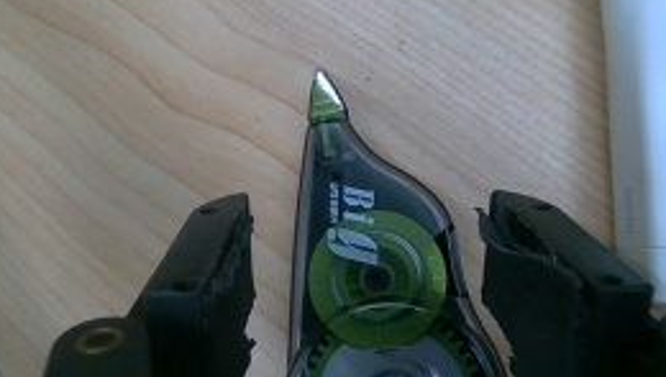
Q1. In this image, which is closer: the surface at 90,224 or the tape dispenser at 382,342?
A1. the tape dispenser at 382,342

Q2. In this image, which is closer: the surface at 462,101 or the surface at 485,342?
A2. the surface at 485,342

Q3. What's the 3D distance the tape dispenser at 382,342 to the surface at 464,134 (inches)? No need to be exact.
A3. approximately 2 inches

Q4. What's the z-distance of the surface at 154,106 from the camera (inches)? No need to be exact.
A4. approximately 6 inches

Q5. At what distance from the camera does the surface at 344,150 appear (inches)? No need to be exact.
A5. approximately 5 inches

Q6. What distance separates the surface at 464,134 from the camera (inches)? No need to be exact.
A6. approximately 6 inches

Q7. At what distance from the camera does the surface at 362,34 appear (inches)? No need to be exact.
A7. approximately 6 inches

